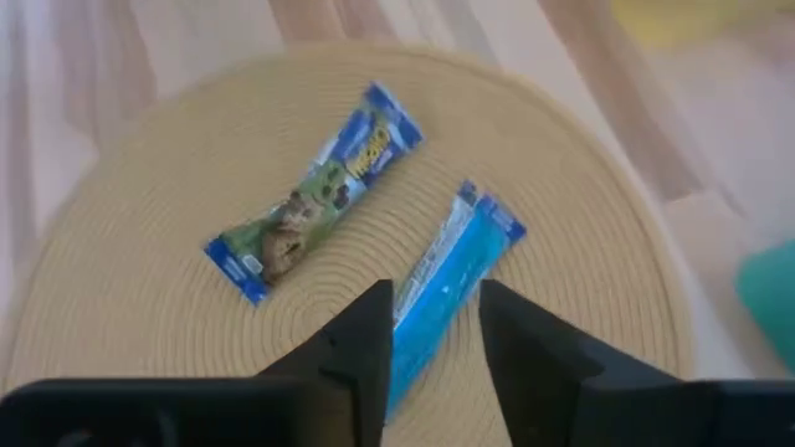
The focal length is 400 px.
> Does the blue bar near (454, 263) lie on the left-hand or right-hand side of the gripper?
Compared with the jaws, the blue bar near (454, 263) is off to the right.
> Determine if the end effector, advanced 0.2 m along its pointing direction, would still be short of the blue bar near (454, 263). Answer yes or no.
no
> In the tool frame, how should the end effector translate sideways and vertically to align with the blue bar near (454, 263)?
The sideways and vertical offset from the gripper's axis to the blue bar near (454, 263) is 0.016 m to the right and 0.033 m down.
